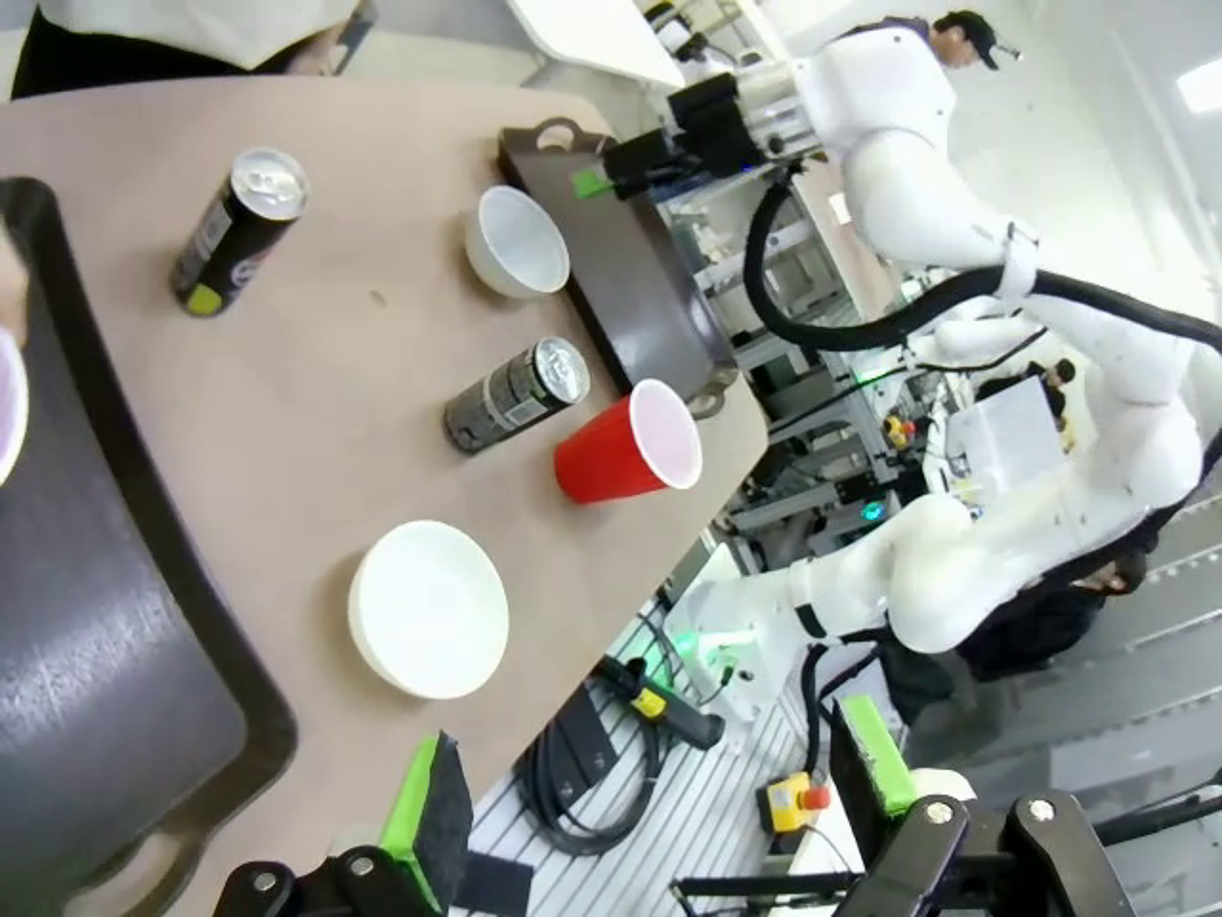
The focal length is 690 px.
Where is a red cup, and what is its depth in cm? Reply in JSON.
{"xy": [638, 447], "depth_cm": 54.3}
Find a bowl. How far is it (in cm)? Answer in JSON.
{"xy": [426, 597], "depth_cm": 41.9}
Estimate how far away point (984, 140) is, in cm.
286.3
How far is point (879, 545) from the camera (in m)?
0.797
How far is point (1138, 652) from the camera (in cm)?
269.7
